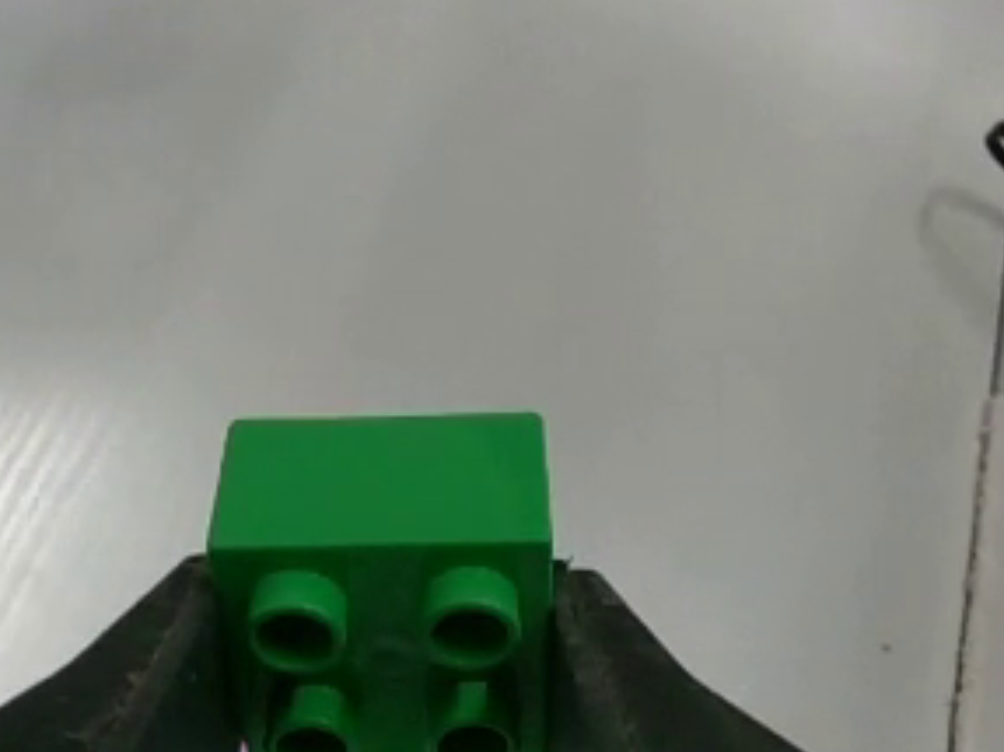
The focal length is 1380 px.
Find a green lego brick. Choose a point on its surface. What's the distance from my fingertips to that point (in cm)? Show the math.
Where the fingertips would meet: pixel (395, 599), depth ≈ 14.9 cm
Green lego brick: pixel (379, 540), depth ≈ 12.4 cm
Forward = object depth − fingertip depth = 12.4 − 14.9 = -2.5 cm
Right of the fingertips ≈ 0.0 cm
Down from the fingertips ≈ -0.8 cm
Total distance = √(forward² + right² + down²) = √((-2.5)² + 0.0² + (-0.8)²) = 2.6 cm
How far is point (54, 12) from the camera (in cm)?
41.7
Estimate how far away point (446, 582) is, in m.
0.125
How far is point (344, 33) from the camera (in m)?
0.466
